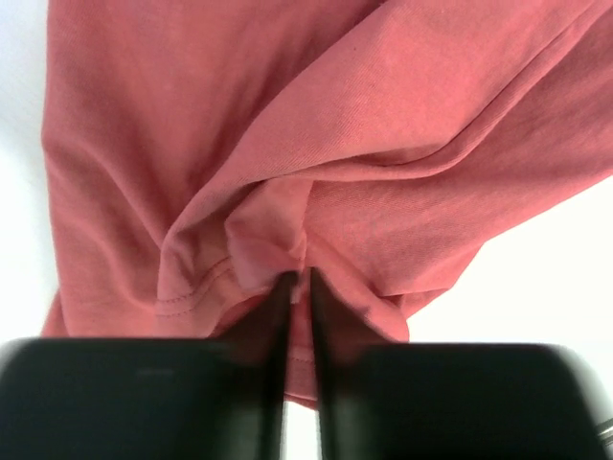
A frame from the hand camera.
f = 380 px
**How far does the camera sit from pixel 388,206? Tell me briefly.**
Roughly 15.7 centimetres.

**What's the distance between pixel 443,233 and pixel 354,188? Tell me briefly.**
Estimated: 4.3 centimetres.

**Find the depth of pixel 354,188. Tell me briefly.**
Roughly 15.6 centimetres.

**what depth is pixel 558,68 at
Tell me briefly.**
About 13.9 centimetres from the camera.

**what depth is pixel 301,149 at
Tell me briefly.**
12.2 centimetres.

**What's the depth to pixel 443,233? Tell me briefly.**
Approximately 16.0 centimetres.

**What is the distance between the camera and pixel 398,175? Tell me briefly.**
Somewhere near 14.4 centimetres.

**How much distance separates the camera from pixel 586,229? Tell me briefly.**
Depth: 19.0 centimetres.

